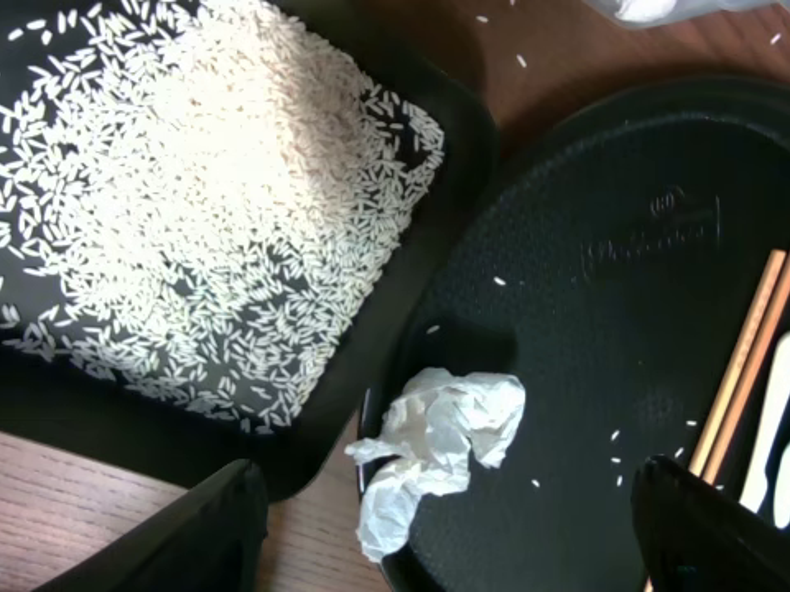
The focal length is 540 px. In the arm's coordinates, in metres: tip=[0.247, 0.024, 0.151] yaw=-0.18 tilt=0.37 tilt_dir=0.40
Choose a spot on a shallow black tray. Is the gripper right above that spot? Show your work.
Shallow black tray: pixel (32, 400)
Going straight down, the gripper lands at: (339, 285)
Error right in the picture ≈ -0.119 m
Error up in the picture ≈ -0.034 m
Picture right, in the arm's axes = (cos(yaw), sin(yaw)) = (cos(-0.18), sin(-0.18)) = (0.984, -0.179)
Picture up, in the arm's axes = (-sin(yaw), cos(yaw)) = (0.179, 0.984)
Move = error right × picture right + error up × picture up = -0.119 × (0.984, -0.179) + (-0.034) × (0.179, 0.984) = (-0.123, -0.012) m
New position = tip + move = (0.247, 0.024) + (-0.123, -0.012) = (0.124, 0.012) m
Distance to move = √((-0.123)² + (-0.012)²) = 0.124 m
Lined up (within 0.02 m)? 0.124 ≥ 0.02, so no
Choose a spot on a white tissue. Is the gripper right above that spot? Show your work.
White tissue: pixel (456, 413)
Going straight down, the gripper lands at: (339, 285)
Error right in the picture ≈ 0.047 m
Error up in the picture ≈ -0.056 m
Picture right, in the arm's axes = (cos(yaw), sin(yaw)) = (cos(-0.18), sin(-0.18)) = (0.984, -0.179)
Picture up, in the arm's axes = (-sin(yaw), cos(yaw)) = (0.179, 0.984)
Move = error right × picture right + error up × picture up = 0.047 × (0.984, -0.179) + (-0.056) × (0.179, 0.984) = (0.036, -0.064) m
New position = tip + move = (0.247, 0.024) + (0.036, -0.064) = (0.283, -0.040) m
Distance to move = √(0.036² + (-0.064)²) = 0.073 m
Lined up (within 0.02 m)? 0.073 ≥ 0.02, so no
